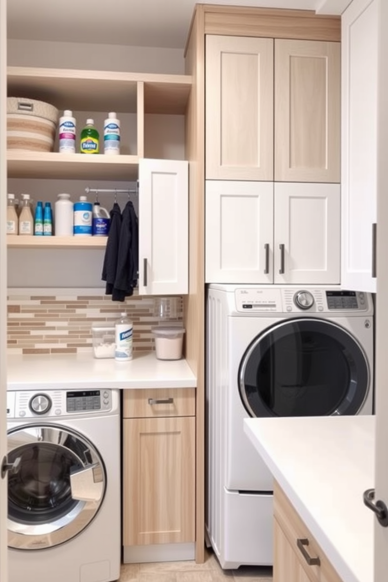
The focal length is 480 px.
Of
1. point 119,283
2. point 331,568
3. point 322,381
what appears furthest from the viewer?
point 119,283

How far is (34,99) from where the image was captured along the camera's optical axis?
2.46 metres

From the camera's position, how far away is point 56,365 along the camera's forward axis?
239 centimetres

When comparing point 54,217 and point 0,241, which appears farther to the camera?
point 54,217

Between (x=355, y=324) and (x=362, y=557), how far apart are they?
134cm

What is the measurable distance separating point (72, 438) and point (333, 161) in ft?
5.53

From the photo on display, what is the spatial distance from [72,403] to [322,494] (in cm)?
132

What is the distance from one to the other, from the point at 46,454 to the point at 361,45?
2.11m

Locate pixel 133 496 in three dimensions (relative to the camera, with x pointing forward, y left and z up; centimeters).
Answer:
(215, 27, -92)

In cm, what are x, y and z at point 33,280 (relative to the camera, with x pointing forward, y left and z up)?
(270, 90, 6)

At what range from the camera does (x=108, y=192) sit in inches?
107

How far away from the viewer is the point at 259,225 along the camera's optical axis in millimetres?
2189

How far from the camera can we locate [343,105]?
82.3 inches

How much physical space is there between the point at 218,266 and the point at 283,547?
4.03 ft

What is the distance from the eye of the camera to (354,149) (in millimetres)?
1983

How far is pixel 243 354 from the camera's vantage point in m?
1.97

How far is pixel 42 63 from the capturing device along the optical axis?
2641 millimetres

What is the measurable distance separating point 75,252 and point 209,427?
1.23 m

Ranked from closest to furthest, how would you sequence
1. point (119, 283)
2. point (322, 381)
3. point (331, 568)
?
point (331, 568) < point (322, 381) < point (119, 283)

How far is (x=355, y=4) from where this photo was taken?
6.44 feet

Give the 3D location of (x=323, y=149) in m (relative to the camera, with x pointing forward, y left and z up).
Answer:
(2.21, -0.59, 0.65)

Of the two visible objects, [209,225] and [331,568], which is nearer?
[331,568]
